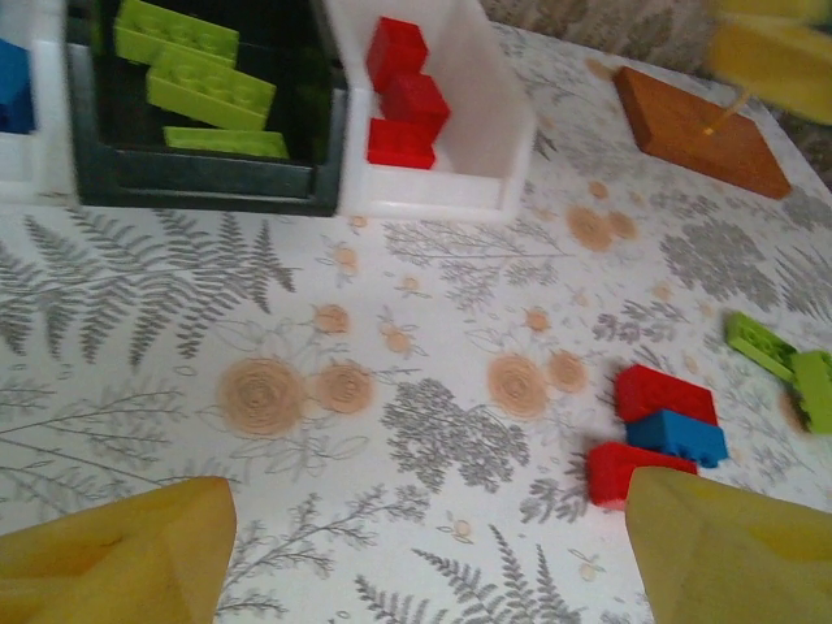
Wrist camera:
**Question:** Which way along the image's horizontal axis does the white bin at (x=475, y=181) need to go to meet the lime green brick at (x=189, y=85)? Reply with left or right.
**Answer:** left

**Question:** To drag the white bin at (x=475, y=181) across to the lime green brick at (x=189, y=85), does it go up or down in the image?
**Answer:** up

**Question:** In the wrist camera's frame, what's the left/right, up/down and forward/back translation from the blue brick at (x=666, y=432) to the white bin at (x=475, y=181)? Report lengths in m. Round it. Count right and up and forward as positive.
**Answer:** -0.11, +0.15, +0.02

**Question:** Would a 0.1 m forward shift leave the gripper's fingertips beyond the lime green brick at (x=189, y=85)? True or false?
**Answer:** False.

